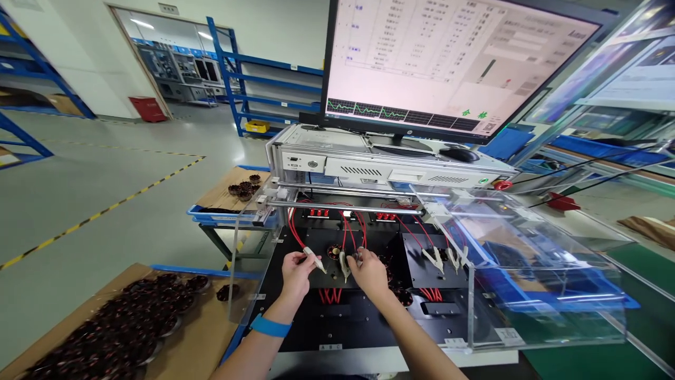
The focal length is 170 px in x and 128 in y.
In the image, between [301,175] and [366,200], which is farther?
[366,200]

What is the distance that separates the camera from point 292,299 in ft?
1.013

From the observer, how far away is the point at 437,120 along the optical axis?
44.4cm

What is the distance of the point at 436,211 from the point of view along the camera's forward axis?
1.215 ft

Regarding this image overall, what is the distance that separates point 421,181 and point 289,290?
45.5cm

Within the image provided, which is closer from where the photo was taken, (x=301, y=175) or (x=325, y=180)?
(x=301, y=175)

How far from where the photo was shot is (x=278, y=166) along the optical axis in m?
0.420

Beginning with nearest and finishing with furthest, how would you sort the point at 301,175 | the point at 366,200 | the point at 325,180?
the point at 301,175 → the point at 366,200 → the point at 325,180

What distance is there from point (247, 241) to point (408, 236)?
4.212ft

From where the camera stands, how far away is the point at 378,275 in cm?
33.6

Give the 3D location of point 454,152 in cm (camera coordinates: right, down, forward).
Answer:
(32.9, -15.8, 47.8)

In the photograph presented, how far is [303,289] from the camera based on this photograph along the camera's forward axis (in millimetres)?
336

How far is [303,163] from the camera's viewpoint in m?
0.414

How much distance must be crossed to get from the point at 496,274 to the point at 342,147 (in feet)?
2.243

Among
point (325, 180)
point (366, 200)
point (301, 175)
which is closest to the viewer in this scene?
point (301, 175)

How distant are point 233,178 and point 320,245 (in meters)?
0.807

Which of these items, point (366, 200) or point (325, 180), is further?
point (325, 180)

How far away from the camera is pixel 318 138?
46.7cm

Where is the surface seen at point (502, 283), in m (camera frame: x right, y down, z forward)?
(0.487, 0.359, 0.498)

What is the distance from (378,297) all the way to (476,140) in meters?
0.600

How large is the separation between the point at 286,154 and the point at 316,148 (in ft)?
0.242

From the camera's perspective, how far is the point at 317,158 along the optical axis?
0.403m

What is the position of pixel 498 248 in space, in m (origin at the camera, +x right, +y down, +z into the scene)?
(0.577, 0.264, 0.607)
